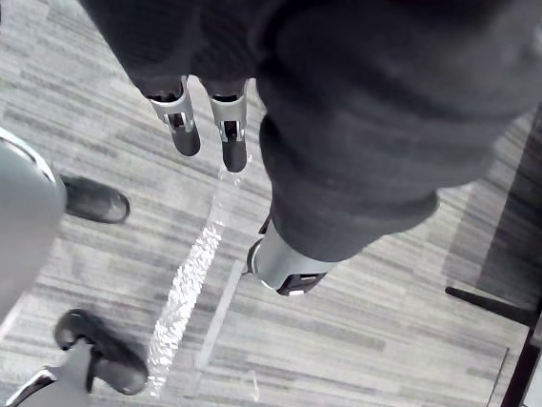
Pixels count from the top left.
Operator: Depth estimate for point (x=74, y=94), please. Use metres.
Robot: Around 0.488 metres.
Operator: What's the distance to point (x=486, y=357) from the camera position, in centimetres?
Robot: Maybe 88.5 centimetres.
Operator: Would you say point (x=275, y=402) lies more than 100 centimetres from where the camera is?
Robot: no
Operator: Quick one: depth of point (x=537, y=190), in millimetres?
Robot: 877 millimetres or so.
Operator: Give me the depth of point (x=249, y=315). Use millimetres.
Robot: About 618 millimetres from the camera.
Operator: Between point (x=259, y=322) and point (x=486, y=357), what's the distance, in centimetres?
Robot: ~76.8 centimetres
